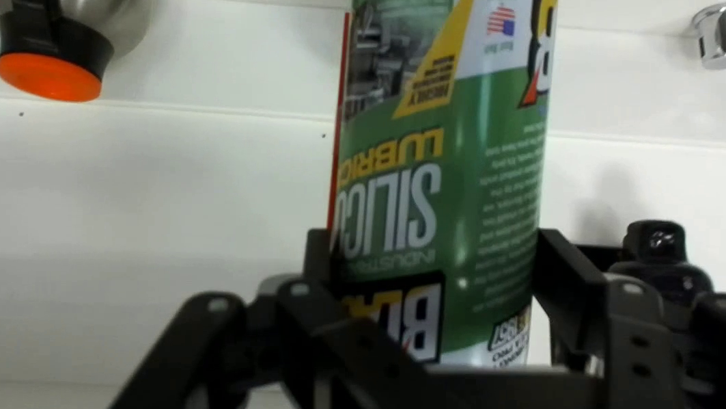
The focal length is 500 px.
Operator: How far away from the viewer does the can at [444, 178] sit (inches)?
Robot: approximately 5.1 in
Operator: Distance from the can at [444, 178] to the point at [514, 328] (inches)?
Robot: approximately 1.9 in
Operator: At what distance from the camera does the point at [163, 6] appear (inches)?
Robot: approximately 24.7 in
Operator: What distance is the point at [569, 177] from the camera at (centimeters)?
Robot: approximately 64.4 cm
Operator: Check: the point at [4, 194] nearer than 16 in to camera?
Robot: nope
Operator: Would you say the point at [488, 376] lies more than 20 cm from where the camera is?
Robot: nope
